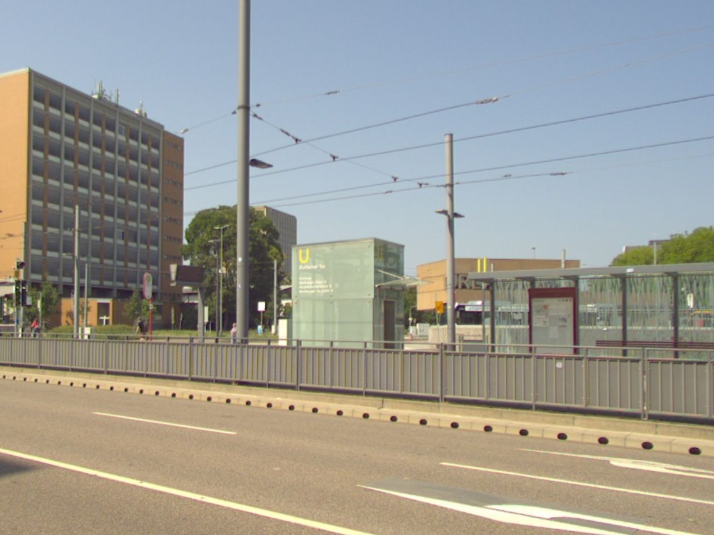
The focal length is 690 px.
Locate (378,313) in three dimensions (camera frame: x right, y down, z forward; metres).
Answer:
(0.69, 1.60, 25.12)

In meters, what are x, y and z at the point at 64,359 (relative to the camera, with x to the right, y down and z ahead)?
(-7.39, 2.26, 16.58)

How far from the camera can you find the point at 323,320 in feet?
84.2

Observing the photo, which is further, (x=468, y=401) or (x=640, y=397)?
(x=468, y=401)

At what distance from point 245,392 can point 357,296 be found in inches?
476

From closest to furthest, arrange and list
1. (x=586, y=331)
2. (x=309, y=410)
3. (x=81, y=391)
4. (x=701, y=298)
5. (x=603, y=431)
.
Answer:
(x=603, y=431)
(x=309, y=410)
(x=81, y=391)
(x=701, y=298)
(x=586, y=331)

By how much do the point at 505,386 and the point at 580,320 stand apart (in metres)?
10.7

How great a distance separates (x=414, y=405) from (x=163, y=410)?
14.2 ft

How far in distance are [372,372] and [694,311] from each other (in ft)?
37.3

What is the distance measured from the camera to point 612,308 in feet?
68.3

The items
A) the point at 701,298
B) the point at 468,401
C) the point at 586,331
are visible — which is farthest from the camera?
the point at 586,331

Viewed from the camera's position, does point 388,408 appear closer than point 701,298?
Yes

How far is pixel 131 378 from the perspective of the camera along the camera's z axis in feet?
51.0

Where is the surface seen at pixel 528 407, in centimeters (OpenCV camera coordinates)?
(257, 211, 1126)

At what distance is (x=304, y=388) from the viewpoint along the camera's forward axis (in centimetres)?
1276

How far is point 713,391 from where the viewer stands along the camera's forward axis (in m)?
9.67

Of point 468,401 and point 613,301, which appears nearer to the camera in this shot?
point 468,401

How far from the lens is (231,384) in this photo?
45.9 ft

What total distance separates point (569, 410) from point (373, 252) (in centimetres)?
1473

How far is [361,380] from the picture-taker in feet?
39.9

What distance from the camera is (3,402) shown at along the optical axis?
11902mm

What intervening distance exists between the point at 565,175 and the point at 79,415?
1430 centimetres

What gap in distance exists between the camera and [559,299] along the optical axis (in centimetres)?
2121
